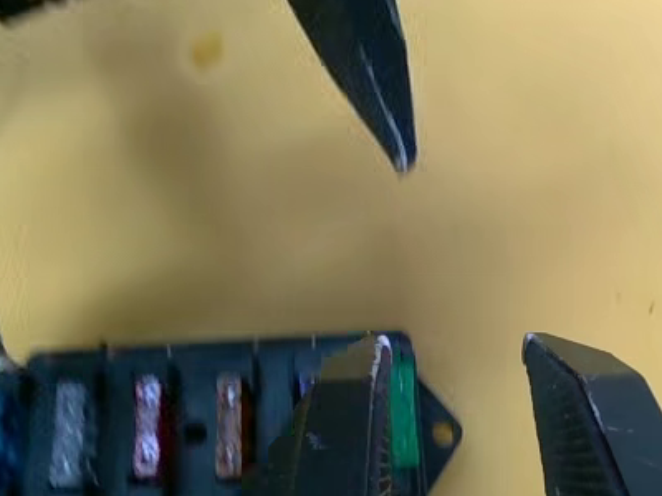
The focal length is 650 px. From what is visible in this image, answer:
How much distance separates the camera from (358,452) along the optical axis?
0.219 ft

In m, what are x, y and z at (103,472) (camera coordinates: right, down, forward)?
(-0.049, 0.049, 0.142)

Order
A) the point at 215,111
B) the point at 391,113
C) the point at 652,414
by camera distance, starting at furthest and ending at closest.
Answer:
the point at 215,111 → the point at 391,113 → the point at 652,414

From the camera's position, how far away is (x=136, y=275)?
17.8 centimetres

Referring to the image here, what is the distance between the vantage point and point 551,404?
3.20 inches

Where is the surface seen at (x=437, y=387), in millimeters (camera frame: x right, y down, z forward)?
(26, 35, 157)

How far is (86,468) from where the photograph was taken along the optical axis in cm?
13.9

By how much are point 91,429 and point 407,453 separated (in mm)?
69

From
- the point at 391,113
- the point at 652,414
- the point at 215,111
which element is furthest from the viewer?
the point at 215,111

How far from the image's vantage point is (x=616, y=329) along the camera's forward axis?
6.28 inches

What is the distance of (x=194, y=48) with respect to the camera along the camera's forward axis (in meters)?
0.203

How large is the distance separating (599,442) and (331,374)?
0.033 m

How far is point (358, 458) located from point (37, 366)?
0.111 meters

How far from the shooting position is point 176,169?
0.623ft

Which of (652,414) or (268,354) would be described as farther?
(268,354)

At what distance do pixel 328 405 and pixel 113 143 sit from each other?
143 millimetres

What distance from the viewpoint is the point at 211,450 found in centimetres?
14.2

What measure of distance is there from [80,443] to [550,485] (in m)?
0.102

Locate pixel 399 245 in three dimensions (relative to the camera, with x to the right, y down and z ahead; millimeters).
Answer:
(19, 0, 174)

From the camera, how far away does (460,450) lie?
0.146 meters

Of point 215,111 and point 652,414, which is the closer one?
point 652,414

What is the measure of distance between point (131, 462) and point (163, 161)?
86mm
